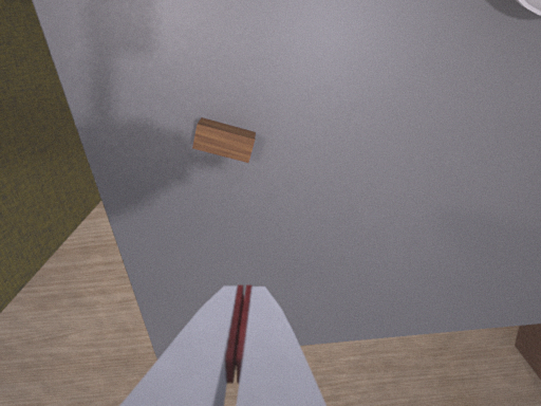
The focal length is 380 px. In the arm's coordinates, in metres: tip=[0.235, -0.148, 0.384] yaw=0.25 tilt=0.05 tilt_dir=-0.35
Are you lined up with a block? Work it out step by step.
Block: at (224, 140)
Going straight down, the gripper lands at: (258, 110)
Offset right in the picture ~ -0.035 m
Offset up in the picture ~ -0.024 m
Picture right, in the arm's axes = (cos(yaw), sin(yaw)) = (cos(0.25), sin(0.25)) = (0.969, 0.247)
Picture up, in the arm's axes = (-sin(yaw), cos(yaw)) = (-0.247, 0.969)
Move = offset right * picture right + offset up * picture up = -0.035 * (0.969, 0.247) + (-0.024) * (-0.247, 0.969) = (-0.028, -0.032) m
Target = tip + move = (0.235, -0.148) + (-0.028, -0.032) = (0.207, -0.180) m
Length of the move = sqrt((-0.028)**2 + (-0.032)**2) = 0.043 m
Lined up (within 0.02 m)? 0.043 >= 0.02, so no
